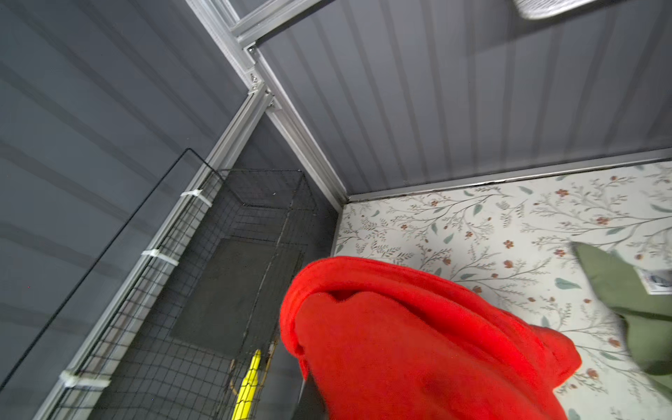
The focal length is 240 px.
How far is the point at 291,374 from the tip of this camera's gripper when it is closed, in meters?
0.514

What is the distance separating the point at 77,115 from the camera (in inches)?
10.07

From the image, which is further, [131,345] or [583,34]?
[583,34]

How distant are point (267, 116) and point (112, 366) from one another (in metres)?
0.449

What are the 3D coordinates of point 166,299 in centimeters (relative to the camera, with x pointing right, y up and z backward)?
(-21.9, -10.8, -30.3)

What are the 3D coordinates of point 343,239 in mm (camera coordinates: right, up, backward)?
(21, -75, -650)

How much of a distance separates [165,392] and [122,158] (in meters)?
0.272

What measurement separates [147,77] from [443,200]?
599 mm

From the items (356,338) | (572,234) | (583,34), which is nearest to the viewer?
(356,338)

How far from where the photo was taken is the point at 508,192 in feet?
1.693

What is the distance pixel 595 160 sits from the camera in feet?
1.583

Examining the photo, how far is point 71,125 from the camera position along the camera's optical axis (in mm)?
251

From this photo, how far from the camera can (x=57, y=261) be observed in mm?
233

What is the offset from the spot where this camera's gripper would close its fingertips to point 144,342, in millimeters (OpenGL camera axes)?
(-226, -96, -184)

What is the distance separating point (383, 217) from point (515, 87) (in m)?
0.362

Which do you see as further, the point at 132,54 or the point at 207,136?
the point at 207,136

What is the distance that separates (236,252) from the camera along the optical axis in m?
0.346

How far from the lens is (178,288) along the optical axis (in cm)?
31.6

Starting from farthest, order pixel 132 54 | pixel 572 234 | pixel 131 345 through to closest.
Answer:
pixel 572 234, pixel 132 54, pixel 131 345

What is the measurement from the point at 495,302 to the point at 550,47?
398 mm

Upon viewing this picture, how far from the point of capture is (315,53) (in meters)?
0.444

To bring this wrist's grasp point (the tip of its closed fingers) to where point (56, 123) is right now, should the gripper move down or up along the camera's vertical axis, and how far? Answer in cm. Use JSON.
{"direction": "up", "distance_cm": 13.4}

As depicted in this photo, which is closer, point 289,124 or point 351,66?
point 351,66

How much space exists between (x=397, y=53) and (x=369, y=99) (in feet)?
0.320

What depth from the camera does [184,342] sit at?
29.4 centimetres

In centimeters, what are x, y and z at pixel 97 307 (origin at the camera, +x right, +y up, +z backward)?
(-25.6, -9.8, -25.3)

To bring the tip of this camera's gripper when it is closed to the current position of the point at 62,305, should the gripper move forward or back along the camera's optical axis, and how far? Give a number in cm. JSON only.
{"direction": "forward", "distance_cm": 13.7}
